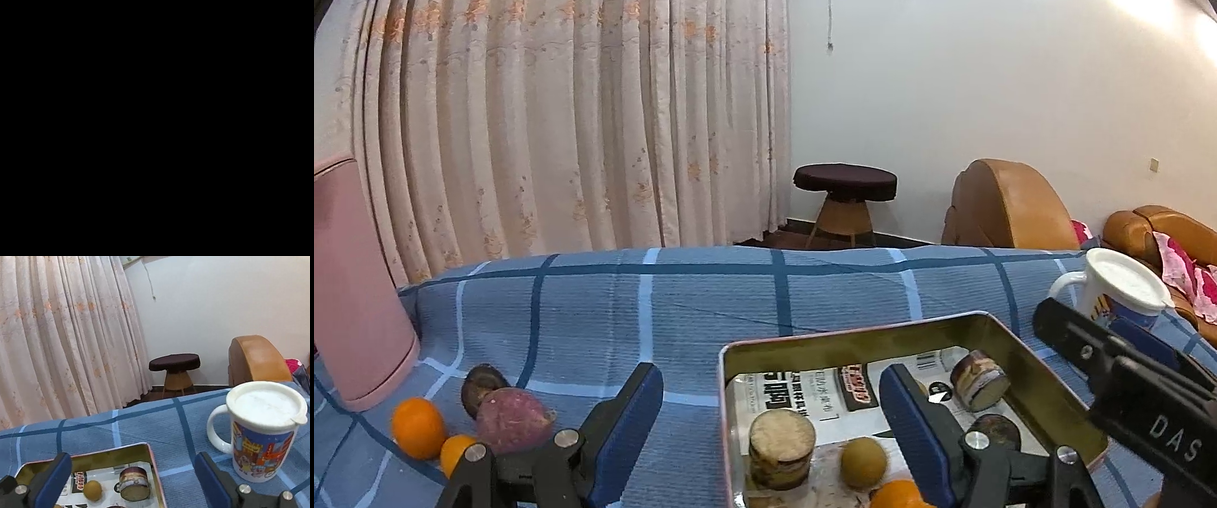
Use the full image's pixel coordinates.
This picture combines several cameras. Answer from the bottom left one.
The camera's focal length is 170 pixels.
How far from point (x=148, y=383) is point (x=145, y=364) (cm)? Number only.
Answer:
28.4
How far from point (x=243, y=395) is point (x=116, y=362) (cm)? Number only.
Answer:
186.9
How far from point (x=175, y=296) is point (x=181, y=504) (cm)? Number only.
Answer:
242.0
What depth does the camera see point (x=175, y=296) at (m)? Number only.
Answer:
2.161
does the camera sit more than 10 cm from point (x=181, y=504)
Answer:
Yes
